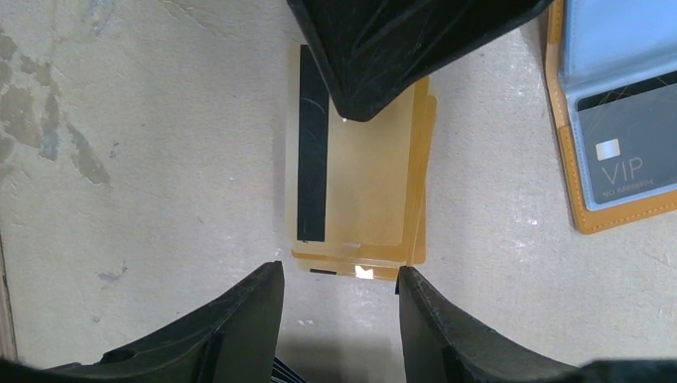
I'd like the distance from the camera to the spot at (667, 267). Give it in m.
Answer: About 0.217 metres.
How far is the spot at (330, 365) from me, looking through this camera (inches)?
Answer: 9.5 inches.
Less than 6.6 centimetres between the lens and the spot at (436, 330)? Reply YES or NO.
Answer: NO
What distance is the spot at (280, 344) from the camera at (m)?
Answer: It's 0.241 metres away.
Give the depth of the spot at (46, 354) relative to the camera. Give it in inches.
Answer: 9.9 inches from the camera.
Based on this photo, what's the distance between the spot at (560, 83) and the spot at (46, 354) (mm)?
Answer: Around 318 millimetres, point to point.
